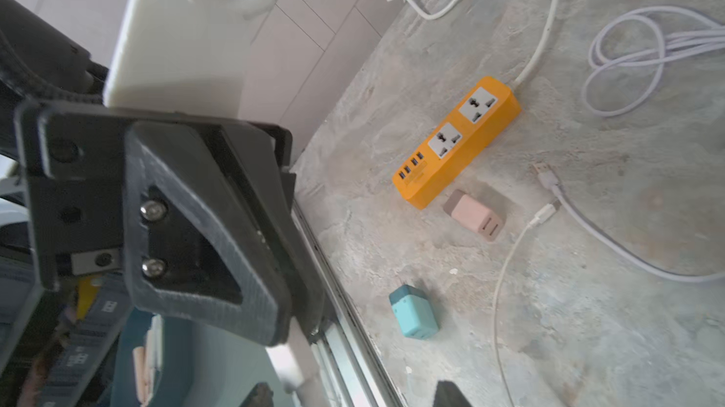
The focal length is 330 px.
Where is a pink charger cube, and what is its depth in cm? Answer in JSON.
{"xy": [473, 214], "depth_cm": 32.0}
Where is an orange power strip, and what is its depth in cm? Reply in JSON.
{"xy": [456, 141], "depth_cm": 37.7}
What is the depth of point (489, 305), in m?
0.32
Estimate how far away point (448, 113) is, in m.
0.40
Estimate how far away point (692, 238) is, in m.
0.24
